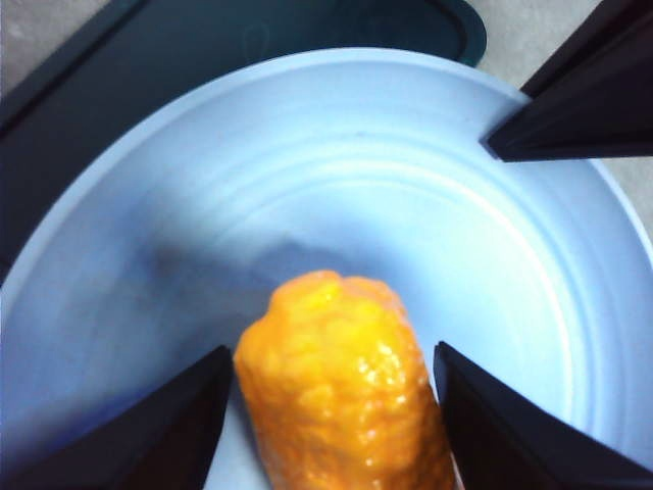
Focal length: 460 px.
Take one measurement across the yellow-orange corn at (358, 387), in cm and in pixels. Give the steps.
Real span ≈ 4.4 cm
Opposite edges: (250, 418), (426, 368)
Span in pixels = √((426 - 250)² + (418 - 368)²) = 183 px
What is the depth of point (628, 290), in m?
0.14
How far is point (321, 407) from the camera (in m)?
0.10
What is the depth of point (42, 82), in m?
0.22
